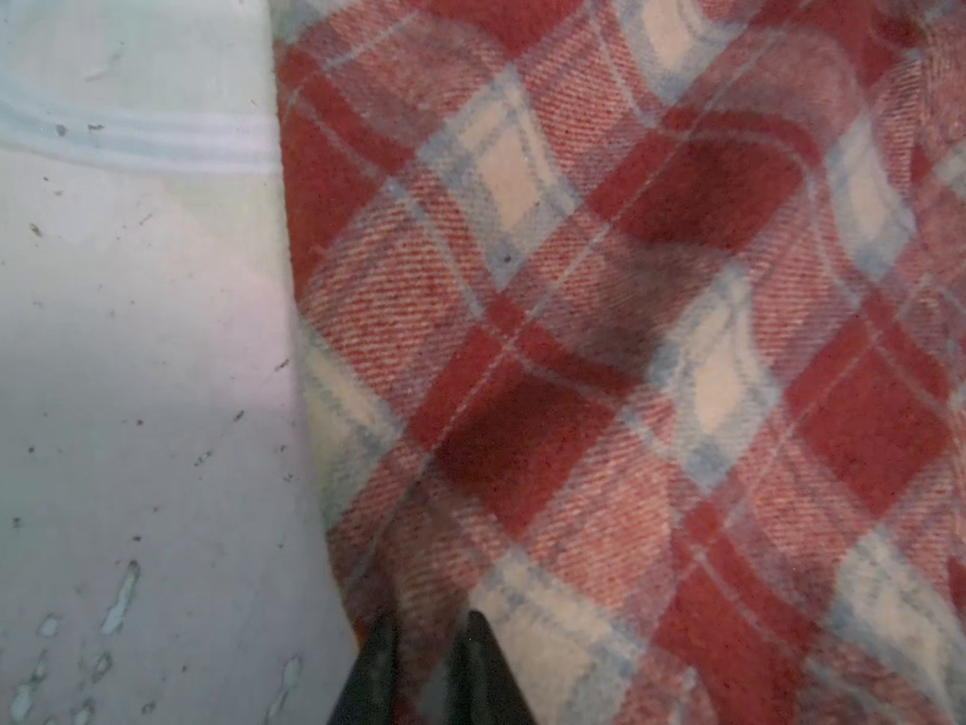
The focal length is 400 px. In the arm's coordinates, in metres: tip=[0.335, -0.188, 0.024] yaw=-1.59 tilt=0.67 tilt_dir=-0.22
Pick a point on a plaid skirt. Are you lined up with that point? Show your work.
Plaid skirt: pixel (647, 376)
Spot straight below the gripper: (423, 630)
Offset right in the image ≈ 0.054 m
Offset up in the image ≈ 0.055 m
Image right, in the arm's axes = (cos(yaw), sin(yaw)) = (cos(-1.59), sin(-1.59)) = (-0.019, -1.000)
Image up, in the arm's axes = (-sin(yaw), cos(yaw)) = (1.000, -0.019)
Move = offset right × image right + offset up × image up = 0.054 × (-0.019, -1.000) + 0.055 × (1.000, -0.019) = (0.054, -0.055) m
Goal = tip + move = (0.335, -0.188) + (0.054, -0.055) = (0.389, -0.243) m
Length of the move = √(0.054² + (-0.055)²) = 0.077 m
Lined up (within 0.02 m)? 0.077 ≥ 0.02, so no
